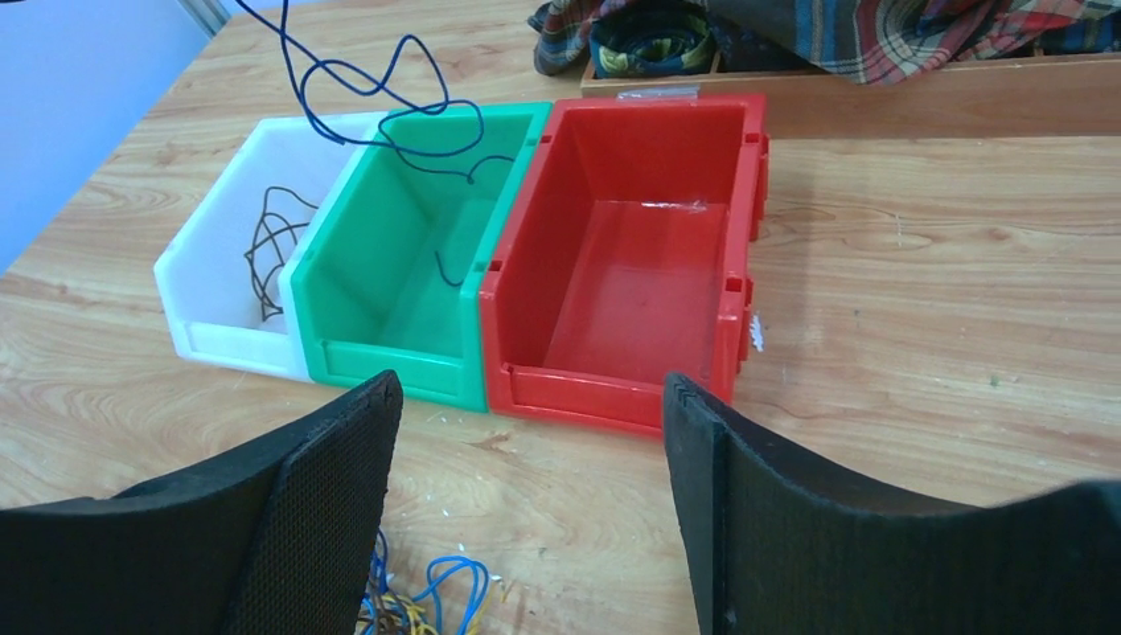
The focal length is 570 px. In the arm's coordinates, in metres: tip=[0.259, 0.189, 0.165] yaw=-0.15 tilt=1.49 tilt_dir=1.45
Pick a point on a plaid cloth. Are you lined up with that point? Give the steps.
Plaid cloth: pixel (904, 36)
Where the gripper would land if it went straight down: (634, 536)
Offset right in the picture ≈ 0.173 m
Offset up in the picture ≈ 0.217 m
Picture right, in the arm's axes = (cos(yaw), sin(yaw)) = (cos(-0.15), sin(-0.15)) = (0.989, -0.149)
Picture up, in the arm's axes = (-sin(yaw), cos(yaw)) = (0.149, 0.989)
Move = offset right * picture right + offset up * picture up = 0.173 * (0.989, -0.149) + 0.217 * (0.149, 0.989) = (0.203, 0.189) m
Target = tip + move = (0.259, 0.189) + (0.203, 0.189) = (0.462, 0.378) m
Length of the move = sqrt(0.203^2 + 0.189^2) = 0.277 m
Lined up (within 0.02 m)? 0.277 >= 0.02, so no
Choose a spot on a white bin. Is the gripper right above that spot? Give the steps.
White bin: pixel (286, 158)
Where the gripper would land if it went straight down: (634, 536)
Offset right in the picture ≈ -0.236 m
Offset up in the picture ≈ 0.278 m
Picture right, in the arm's axes = (cos(yaw), sin(yaw)) = (cos(-0.15), sin(-0.15)) = (0.989, -0.149)
Picture up, in the arm's axes = (-sin(yaw), cos(yaw)) = (0.149, 0.989)
Move = offset right * picture right + offset up * picture up = -0.236 * (0.989, -0.149) + 0.278 * (0.149, 0.989) = (-0.192, 0.310) m
Target = tip + move = (0.259, 0.189) + (-0.192, 0.310) = (0.067, 0.499) m
Length of the move = sqrt((-0.192)^2 + 0.310^2) = 0.365 m
Lined up (within 0.02 m)? 0.365 >= 0.02, so no
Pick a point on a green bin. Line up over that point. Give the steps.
Green bin: pixel (386, 277)
Where the gripper would land if it went straight down: (634, 536)
Offset right in the picture ≈ -0.149 m
Offset up in the picture ≈ 0.171 m
Picture right, in the arm's axes = (cos(yaw), sin(yaw)) = (cos(-0.15), sin(-0.15)) = (0.989, -0.149)
Picture up, in the arm's axes = (-sin(yaw), cos(yaw)) = (0.149, 0.989)
Move = offset right * picture right + offset up * picture up = -0.149 * (0.989, -0.149) + 0.171 * (0.149, 0.989) = (-0.122, 0.191) m
Target = tip + move = (0.259, 0.189) + (-0.122, 0.191) = (0.137, 0.380) m
Length of the move = sqrt((-0.122)^2 + 0.191^2) = 0.227 m
Lined up before moving (within 0.02 m)? 0.227 >= 0.02, so no
